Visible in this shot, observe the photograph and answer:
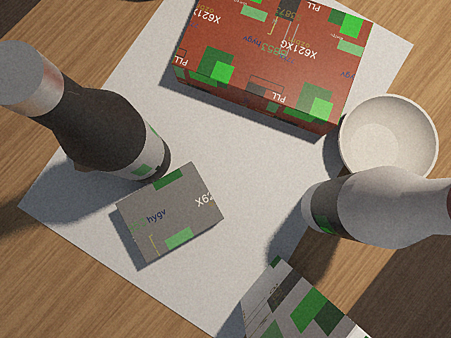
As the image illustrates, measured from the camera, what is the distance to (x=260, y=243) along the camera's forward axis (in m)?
0.348

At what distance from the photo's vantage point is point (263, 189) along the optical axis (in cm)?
35.7

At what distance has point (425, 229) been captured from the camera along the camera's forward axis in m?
0.165

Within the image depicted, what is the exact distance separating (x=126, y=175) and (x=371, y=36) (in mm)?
342

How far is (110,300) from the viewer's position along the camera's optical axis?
1.124 ft

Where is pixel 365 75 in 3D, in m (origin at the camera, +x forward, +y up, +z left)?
(0.375, 0.116, -0.174)

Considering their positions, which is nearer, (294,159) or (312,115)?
(312,115)

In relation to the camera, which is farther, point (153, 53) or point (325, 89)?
point (153, 53)

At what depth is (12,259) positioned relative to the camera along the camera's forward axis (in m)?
0.348

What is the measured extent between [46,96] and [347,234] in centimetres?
22.5

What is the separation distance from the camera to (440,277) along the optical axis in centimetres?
119.0

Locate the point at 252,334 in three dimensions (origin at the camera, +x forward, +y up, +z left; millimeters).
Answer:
(234, -129, -21)

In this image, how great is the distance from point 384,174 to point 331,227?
0.266 feet

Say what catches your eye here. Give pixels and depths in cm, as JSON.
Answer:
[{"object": "box", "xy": [274, 58], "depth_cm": 32.6}]

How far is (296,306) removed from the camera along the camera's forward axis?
0.206 metres

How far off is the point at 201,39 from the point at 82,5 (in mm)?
184

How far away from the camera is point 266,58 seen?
32.6 cm

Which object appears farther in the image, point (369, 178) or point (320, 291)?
point (320, 291)
